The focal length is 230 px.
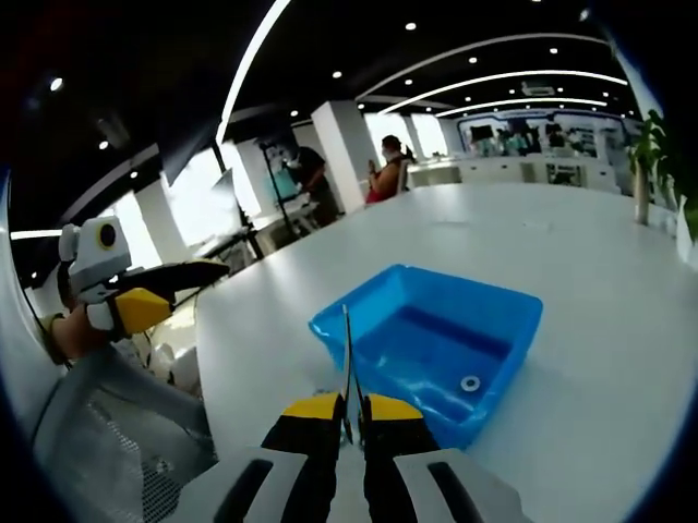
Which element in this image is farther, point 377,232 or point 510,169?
point 510,169

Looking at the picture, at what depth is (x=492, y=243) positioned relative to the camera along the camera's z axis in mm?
342

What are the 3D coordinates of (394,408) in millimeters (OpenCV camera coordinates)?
(18, 54, 87)

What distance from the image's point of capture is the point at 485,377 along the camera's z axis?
0.15 metres

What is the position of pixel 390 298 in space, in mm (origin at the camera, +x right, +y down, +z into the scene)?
(44, 19, 254)

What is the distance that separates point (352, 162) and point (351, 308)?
3.89 m

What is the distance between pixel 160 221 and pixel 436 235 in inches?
180.66

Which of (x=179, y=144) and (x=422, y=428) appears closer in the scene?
(x=422, y=428)

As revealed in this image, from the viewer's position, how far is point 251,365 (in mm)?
257

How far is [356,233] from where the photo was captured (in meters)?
0.64

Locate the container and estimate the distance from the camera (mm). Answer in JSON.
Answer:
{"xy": [437, 331], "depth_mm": 212}

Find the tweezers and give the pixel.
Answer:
(347, 347)

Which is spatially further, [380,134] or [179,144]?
[380,134]

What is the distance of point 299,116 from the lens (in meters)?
3.54

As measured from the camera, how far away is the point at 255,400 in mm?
202

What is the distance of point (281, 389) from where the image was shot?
20.9 centimetres

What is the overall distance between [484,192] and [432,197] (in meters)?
0.21

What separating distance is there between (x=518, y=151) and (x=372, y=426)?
5140 millimetres

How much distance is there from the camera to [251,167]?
3595 millimetres
